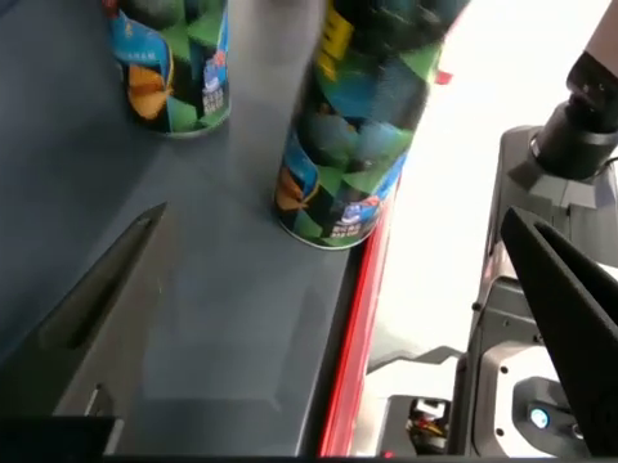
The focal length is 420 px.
The distance from the camera to the spot at (46, 107) is 26.0 cm.
The spot at (70, 158) sits 24.3 cm from the camera.
Taking depth into account, the spot at (57, 66) and the spot at (238, 299) are 20.5 cm apart.
The camera's distance to the spot at (262, 236) comes out to 23.4 cm.
When the spot at (238, 299) and the spot at (139, 138) are compared by distance to the camera, the closer is the spot at (238, 299).
The segment joining the spot at (318, 314) and the spot at (46, 107) has a length of 20.9 cm.
The nearer to the camera, of the spot at (318, 314) and the spot at (57, 66), is the spot at (318, 314).
The real-world distance between the spot at (139, 138) and the spot at (262, 236) is approximately 10.0 cm.
